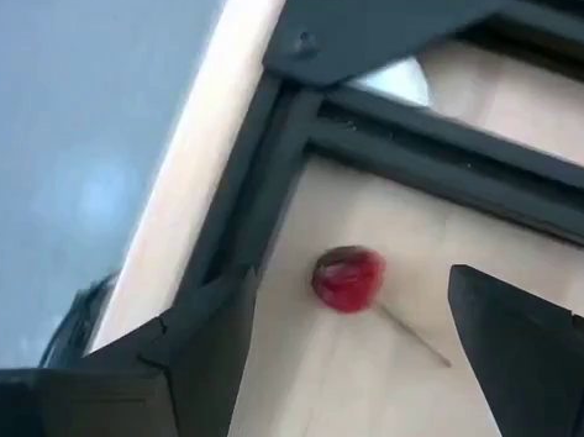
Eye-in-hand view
Prompt: Please tell me the depth of the red cherry seen at 347,277 as seen from the camera. No need to be exact.
Response: Maybe 12 cm.

Prompt: Planning a pinch grasp on the red cherry seen at 347,277: how wide is it? No need to be exact.
Response: About 2 cm.

